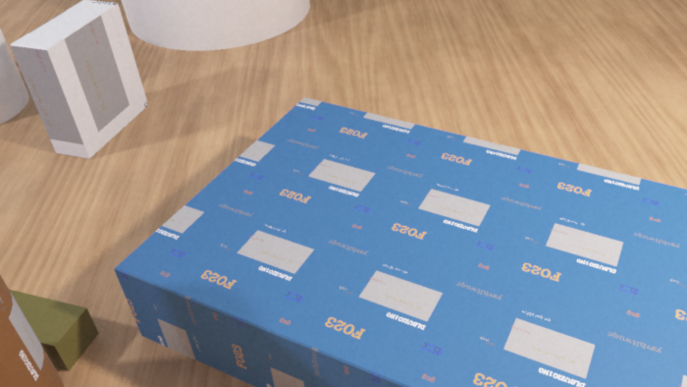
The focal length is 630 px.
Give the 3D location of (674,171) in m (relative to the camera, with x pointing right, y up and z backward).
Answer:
(0.234, 0.016, -0.432)

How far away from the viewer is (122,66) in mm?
503

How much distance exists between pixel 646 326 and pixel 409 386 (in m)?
0.107

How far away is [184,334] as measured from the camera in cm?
32.2

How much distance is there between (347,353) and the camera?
0.873ft

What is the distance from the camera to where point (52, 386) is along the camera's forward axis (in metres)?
0.305

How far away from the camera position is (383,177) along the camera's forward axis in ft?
1.178

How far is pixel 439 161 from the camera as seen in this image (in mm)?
368

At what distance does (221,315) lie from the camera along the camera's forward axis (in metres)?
0.291

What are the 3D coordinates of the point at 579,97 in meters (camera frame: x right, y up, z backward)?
(0.197, 0.080, -0.515)

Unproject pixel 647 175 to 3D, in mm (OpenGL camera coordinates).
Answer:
(214, 13, -430)

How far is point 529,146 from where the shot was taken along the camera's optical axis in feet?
1.526

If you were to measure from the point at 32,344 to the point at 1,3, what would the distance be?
0.592 metres

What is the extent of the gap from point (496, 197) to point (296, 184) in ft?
0.367

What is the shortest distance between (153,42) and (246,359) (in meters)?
0.426

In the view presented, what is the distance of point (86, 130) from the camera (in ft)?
1.567
